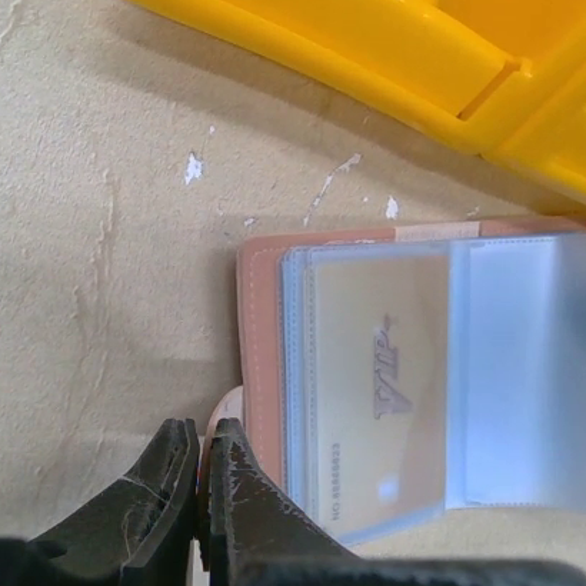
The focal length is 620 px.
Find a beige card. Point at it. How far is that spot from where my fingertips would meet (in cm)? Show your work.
Where the fingertips would meet: pixel (207, 434), depth ≈ 14.8 cm
Beige card: pixel (379, 373), depth ≈ 19.7 cm
Forward = object depth - fingertip depth = 19.7 - 14.8 = 4.9 cm
Right of the fingertips ≈ 5.3 cm
Down from the fingertips ≈ -1.1 cm
Distance = √(forward² + right² + down²) = √(4.9² + 5.3² + (-1.1)²) = 7.3 cm
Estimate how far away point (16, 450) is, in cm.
16.2
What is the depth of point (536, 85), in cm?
16.2
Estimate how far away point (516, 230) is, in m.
0.228
